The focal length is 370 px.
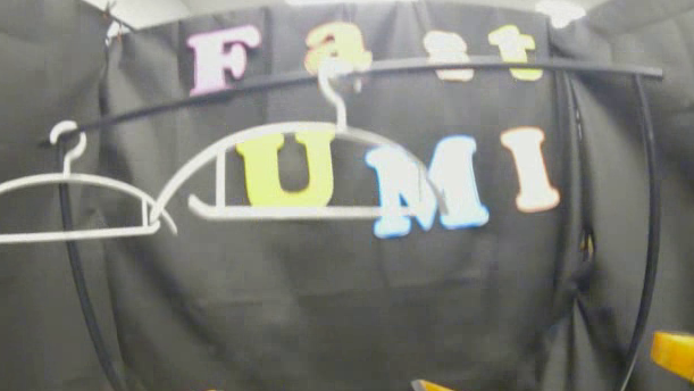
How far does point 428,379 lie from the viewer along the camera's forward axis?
3.324ft

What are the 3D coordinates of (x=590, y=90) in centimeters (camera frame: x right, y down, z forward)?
(92.9, -46.0, 109.9)

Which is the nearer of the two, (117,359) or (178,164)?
(117,359)

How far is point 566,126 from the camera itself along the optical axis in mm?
1150

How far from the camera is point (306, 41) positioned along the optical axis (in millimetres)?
1258

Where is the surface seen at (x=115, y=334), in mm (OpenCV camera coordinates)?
(-726, 496, 897)

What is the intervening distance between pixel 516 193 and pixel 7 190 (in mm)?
1544

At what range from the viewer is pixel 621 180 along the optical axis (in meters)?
0.96

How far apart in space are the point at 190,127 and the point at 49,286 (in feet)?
2.54

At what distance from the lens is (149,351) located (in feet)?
3.19

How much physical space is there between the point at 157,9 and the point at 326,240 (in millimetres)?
2810

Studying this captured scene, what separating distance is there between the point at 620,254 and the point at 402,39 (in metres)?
1.15

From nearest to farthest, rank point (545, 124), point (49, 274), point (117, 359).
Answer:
point (49, 274), point (117, 359), point (545, 124)

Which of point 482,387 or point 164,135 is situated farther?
point 164,135

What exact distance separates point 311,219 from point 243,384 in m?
0.66

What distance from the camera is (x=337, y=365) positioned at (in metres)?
1.02

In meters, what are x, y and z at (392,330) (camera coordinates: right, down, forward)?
(0.147, 0.470, 1.047)

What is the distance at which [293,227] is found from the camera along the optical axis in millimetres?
1112

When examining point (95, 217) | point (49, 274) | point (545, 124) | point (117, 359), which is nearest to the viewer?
point (49, 274)

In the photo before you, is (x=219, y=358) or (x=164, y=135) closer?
(x=219, y=358)

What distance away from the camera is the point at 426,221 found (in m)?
1.11

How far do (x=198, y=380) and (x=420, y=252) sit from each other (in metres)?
0.87

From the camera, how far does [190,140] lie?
1.18 metres
